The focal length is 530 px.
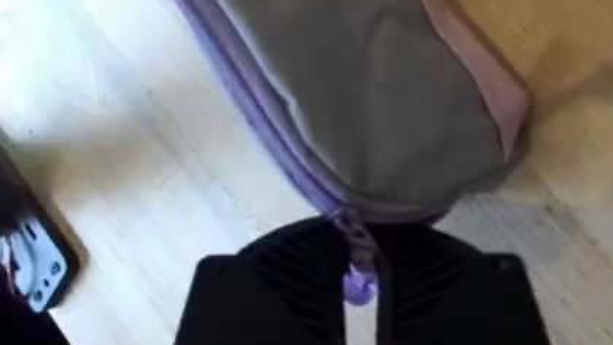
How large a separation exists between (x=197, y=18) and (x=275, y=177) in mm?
124

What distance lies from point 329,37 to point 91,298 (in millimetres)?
310

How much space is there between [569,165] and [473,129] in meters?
0.05

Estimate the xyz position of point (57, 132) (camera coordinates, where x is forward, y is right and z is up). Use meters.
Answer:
(0.404, -0.177, 0.028)

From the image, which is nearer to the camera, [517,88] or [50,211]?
[517,88]

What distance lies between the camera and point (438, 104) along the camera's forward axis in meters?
0.20

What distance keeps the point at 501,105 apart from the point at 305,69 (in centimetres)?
8.4

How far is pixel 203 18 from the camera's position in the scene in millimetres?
195

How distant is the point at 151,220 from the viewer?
1.196ft

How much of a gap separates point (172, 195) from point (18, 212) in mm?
157

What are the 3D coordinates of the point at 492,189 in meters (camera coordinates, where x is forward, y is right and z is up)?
(0.237, 0.085, -0.008)

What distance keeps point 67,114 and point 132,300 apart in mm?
138

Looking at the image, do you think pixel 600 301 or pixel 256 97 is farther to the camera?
pixel 600 301

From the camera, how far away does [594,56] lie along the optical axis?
0.21 metres

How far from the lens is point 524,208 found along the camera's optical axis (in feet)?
0.76

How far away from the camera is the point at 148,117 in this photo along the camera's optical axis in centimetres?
35.2

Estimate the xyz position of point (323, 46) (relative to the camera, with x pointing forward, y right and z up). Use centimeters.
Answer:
(19.6, 0.6, 4.6)

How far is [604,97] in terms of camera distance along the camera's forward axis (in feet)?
0.68

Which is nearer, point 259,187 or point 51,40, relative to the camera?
point 259,187

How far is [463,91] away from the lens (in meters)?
0.21

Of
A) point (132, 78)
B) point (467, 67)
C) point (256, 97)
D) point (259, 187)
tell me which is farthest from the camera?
point (132, 78)

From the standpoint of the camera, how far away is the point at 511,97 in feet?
0.71

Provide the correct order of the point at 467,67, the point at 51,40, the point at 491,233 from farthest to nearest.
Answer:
the point at 51,40 > the point at 491,233 > the point at 467,67
